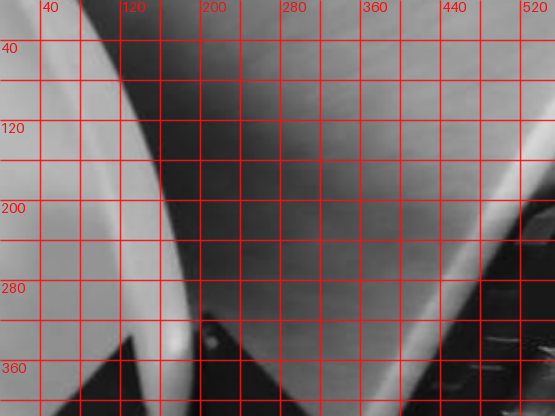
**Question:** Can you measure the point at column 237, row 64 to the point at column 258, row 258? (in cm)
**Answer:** 5.1 centimetres

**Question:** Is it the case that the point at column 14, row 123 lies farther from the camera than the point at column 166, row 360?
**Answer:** yes

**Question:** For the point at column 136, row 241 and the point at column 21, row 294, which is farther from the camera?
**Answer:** the point at column 21, row 294

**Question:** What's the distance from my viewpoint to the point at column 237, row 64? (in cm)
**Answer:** 22.3 centimetres

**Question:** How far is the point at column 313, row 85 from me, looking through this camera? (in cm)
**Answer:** 22.1 centimetres

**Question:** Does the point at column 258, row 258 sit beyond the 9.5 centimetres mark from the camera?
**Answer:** yes

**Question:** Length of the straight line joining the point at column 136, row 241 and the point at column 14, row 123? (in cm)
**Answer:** 6.9 centimetres

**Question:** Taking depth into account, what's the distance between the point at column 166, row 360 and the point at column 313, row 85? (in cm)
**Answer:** 13.1 centimetres

